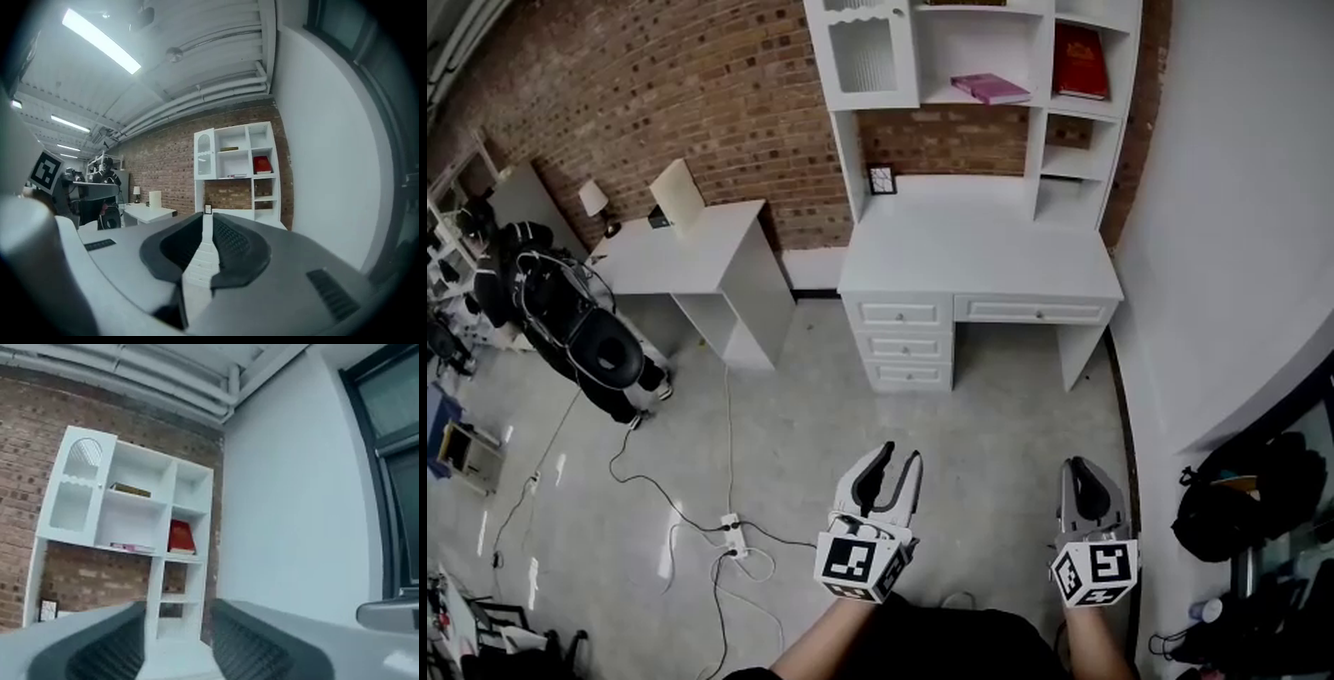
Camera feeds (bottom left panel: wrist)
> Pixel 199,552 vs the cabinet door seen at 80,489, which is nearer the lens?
the cabinet door seen at 80,489
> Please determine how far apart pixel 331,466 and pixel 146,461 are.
3.8 ft
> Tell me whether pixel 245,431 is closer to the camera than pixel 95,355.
no
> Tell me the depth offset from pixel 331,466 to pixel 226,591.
1.8 ft
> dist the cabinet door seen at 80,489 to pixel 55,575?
2.0 ft
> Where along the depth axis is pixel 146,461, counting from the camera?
4.4 ft
